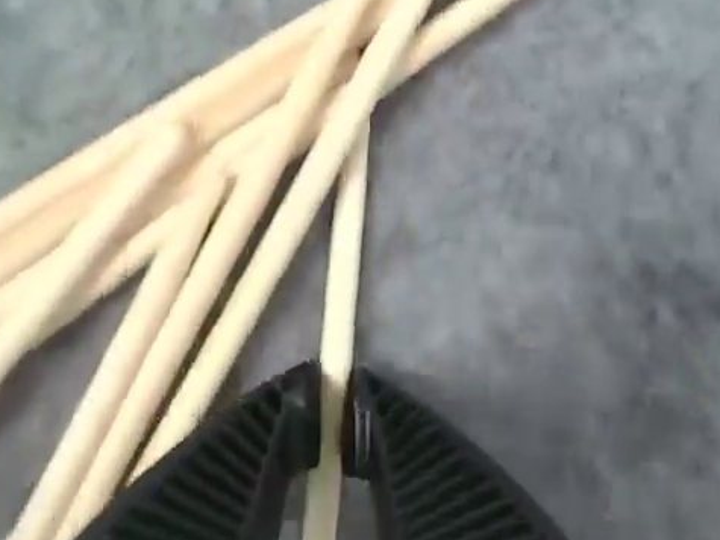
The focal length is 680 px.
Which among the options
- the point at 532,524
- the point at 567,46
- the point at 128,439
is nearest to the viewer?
the point at 532,524

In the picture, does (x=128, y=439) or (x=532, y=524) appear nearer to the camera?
(x=532, y=524)

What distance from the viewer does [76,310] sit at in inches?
5.01

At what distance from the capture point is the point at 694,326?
0.15 meters

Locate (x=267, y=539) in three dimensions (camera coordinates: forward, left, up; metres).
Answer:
(0.100, 0.013, -0.039)

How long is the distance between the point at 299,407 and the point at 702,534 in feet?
0.32

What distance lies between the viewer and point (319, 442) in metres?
0.12

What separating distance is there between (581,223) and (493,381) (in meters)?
0.04

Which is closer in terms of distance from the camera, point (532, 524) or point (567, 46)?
point (532, 524)

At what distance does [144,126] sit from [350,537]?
0.09 m

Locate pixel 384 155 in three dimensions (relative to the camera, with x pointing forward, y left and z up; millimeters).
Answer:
(140, -5, 23)

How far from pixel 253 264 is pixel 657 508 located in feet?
0.33

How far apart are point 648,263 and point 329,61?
0.08 meters

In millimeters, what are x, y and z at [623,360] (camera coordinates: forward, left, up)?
(145, -57, -19)

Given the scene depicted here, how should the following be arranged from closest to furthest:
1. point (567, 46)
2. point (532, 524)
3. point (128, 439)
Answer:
point (532, 524) < point (128, 439) < point (567, 46)

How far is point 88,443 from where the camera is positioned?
4.87 inches

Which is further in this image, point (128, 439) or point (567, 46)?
point (567, 46)

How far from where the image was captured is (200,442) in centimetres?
10.5

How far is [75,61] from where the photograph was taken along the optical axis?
0.13 metres

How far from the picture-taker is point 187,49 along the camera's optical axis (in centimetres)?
13.3

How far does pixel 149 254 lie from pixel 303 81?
0.04 meters

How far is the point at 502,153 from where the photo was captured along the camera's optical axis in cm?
14.3

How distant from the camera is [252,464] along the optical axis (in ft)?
0.34
